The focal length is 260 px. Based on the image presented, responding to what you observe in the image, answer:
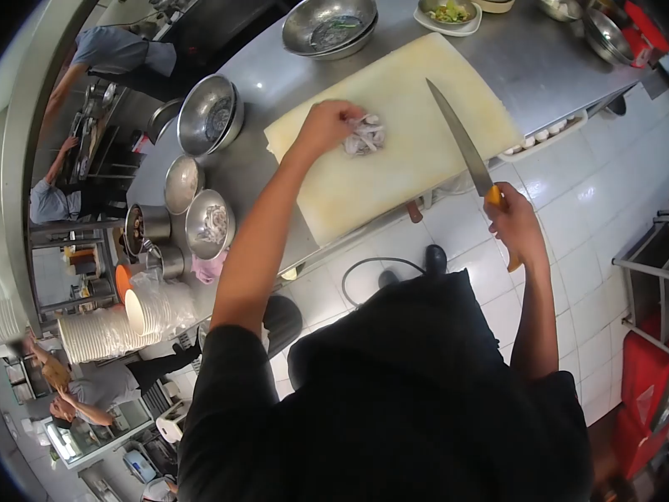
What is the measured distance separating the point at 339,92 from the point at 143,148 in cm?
208.6

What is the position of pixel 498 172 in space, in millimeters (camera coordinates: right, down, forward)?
(812, -395, 1046)

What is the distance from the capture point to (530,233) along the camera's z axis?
10.53 inches

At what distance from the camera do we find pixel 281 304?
4.929 ft

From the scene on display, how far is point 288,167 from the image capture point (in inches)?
13.23

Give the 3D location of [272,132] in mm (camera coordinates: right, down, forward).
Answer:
(-138, -261, 513)

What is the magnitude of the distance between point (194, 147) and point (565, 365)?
184.5 centimetres

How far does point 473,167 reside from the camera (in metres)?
0.371

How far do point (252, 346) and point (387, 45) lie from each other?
66.3 centimetres

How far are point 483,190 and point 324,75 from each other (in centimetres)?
44.1

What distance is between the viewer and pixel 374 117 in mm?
431

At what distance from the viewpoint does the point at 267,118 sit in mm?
572

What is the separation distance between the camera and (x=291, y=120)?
0.499 meters

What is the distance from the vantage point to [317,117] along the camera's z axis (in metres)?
0.347

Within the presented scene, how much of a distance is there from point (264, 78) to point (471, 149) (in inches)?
21.43

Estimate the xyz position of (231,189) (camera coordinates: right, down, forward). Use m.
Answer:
(-0.283, -0.169, 0.654)

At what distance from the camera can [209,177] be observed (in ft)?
2.129

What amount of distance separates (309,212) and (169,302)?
0.476m
